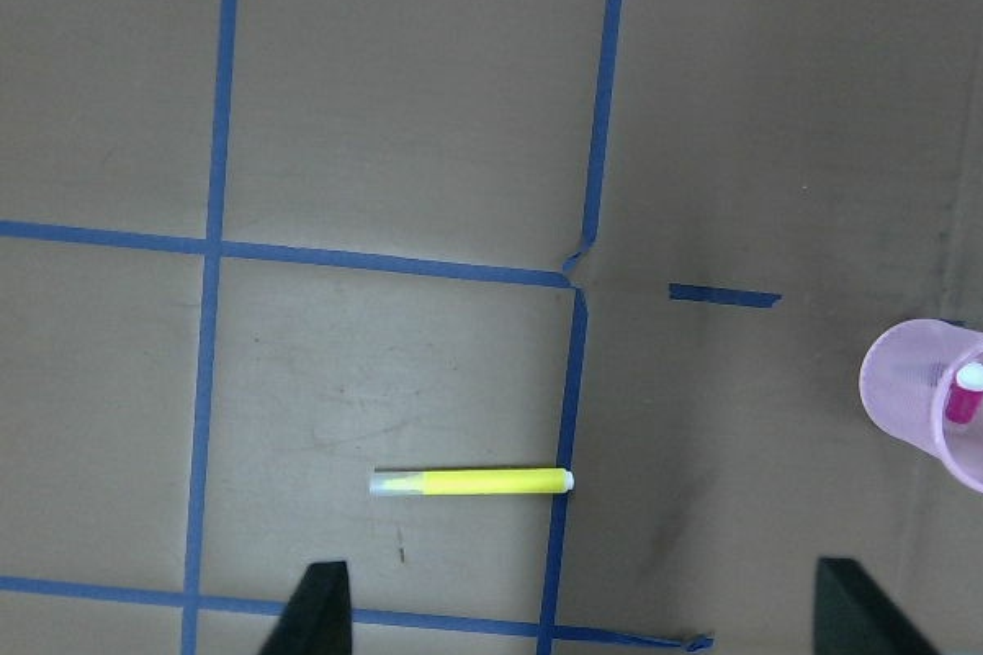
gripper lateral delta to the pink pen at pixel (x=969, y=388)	Right 22.6 centimeters.
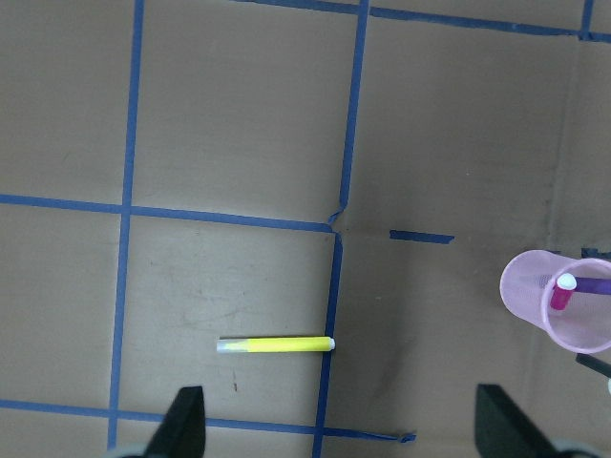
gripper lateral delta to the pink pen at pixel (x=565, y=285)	Right 22.8 centimeters.
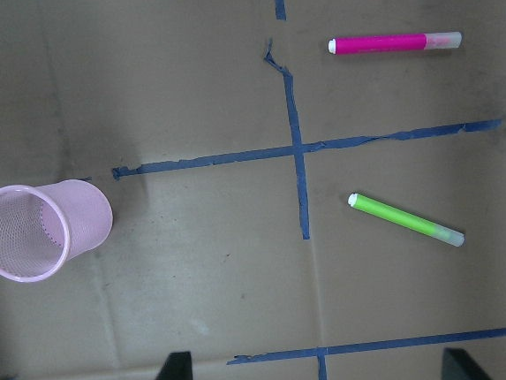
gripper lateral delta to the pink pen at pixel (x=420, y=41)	Right 12.6 centimeters.
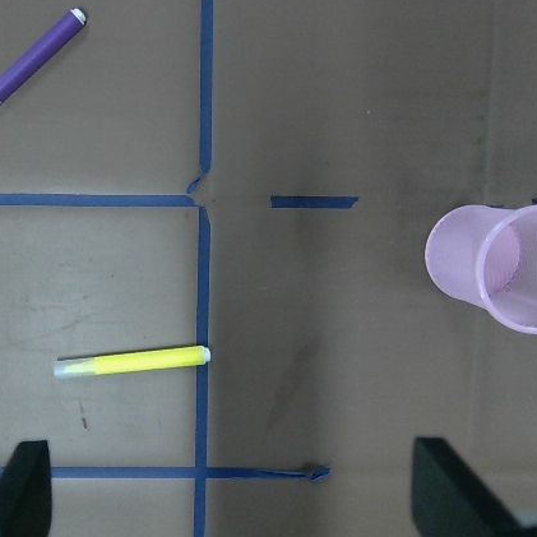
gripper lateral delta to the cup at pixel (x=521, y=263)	Right 26.7 centimeters.
